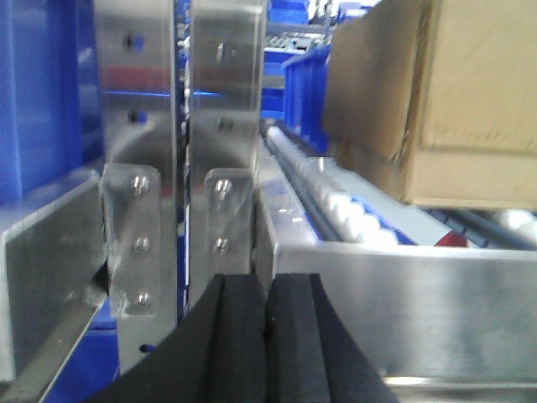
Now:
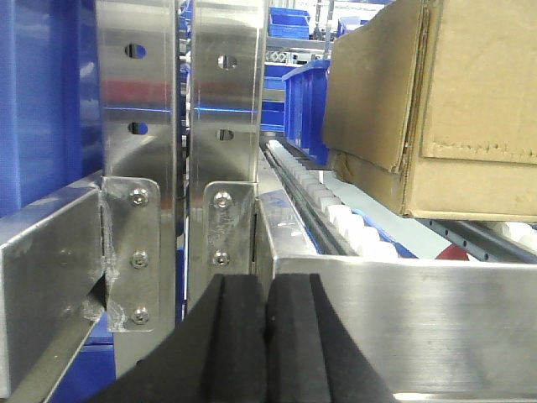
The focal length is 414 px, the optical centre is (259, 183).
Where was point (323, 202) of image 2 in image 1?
[323, 189]
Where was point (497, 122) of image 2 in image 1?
[498, 111]
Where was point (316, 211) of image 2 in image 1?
[317, 198]
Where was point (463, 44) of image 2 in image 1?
[464, 33]
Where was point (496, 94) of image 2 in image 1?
[496, 83]
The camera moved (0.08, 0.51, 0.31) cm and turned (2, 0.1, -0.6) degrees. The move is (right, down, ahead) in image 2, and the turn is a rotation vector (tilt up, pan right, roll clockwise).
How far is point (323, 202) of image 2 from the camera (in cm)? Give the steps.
Same point in image 1: (323, 189)
Lens distortion: small
With the camera's turn undone = (323, 189) rotated by (-2, -0.1, 0.6) degrees = (322, 204)
Parallax in y = 204 - 202 = 2 px, too small to triangulate
Depth by eye ≈ 49.3 cm
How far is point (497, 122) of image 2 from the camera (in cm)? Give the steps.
Same point in image 1: (498, 111)
Lens distortion: small
With the camera's turn undone = (498, 111) rotated by (-2, -0.1, 0.6) degrees = (496, 128)
Parallax in y = 128 - 122 = 6 px, too small to triangulate
Depth by eye ≈ 35.4 cm
